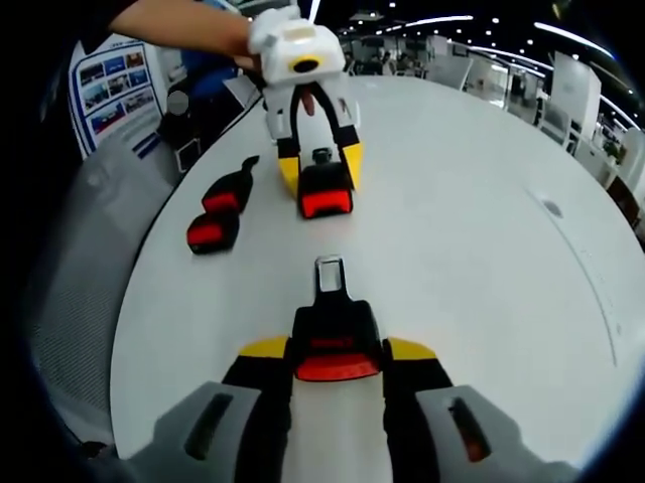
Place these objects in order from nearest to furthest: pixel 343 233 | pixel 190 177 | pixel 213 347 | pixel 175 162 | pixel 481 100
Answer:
pixel 213 347 → pixel 343 233 → pixel 190 177 → pixel 481 100 → pixel 175 162

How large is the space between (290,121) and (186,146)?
1815 millimetres

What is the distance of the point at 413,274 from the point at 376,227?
0.057 m

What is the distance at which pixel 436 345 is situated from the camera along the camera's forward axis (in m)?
0.117

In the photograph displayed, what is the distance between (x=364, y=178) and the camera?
0.798 feet

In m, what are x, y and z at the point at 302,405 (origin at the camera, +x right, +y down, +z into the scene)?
(-0.018, 0.098, 0.104)

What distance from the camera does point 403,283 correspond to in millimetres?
151

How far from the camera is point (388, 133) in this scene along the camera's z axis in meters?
0.336

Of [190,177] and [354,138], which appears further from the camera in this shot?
[190,177]

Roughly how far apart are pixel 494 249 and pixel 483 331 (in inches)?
3.32

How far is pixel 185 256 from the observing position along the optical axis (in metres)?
0.199

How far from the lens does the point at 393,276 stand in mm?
156

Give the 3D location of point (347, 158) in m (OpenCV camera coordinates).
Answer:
(0.016, -0.090, 0.206)

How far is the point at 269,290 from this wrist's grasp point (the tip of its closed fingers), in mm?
69

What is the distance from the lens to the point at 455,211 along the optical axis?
0.631 ft

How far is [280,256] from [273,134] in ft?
0.411

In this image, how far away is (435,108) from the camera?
0.472m

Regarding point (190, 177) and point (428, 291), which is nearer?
point (428, 291)

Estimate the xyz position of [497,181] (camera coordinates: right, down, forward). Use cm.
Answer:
(23.4, -9.1, 22.2)

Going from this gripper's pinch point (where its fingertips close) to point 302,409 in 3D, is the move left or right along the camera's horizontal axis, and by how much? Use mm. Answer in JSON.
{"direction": "left", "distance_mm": 21}

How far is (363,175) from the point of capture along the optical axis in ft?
0.814

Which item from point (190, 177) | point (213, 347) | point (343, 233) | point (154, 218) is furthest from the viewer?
point (190, 177)

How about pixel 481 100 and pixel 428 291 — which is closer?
pixel 428 291

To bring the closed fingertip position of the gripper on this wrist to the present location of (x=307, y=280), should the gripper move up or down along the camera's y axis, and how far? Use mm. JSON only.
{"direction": "up", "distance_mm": 35}

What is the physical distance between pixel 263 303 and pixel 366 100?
0.657 meters

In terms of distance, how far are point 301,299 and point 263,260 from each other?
0.055 metres

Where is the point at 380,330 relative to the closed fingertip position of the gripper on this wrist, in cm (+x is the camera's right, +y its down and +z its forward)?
(2.9, -0.5, 0.6)
